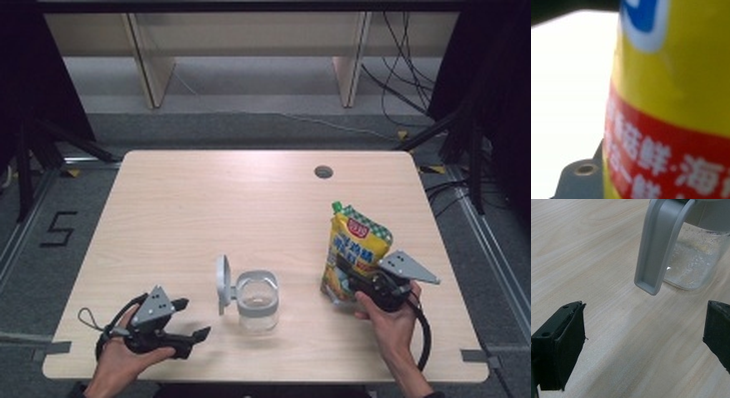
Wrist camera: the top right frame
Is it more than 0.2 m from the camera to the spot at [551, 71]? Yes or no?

Yes

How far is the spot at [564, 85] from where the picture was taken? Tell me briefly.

About 0.383 m from the camera.

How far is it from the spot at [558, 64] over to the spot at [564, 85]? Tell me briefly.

Around 0.080 m, point to point.

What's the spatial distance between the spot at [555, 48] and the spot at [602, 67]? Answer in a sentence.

My estimate is 0.148 m.

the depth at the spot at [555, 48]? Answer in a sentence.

I'd say 0.518 m.

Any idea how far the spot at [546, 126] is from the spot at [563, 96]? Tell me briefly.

Best guess: 0.058 m.

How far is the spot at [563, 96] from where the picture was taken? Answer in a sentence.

It's 0.354 m away.

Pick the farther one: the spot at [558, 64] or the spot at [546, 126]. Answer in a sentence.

The spot at [558, 64] is farther.

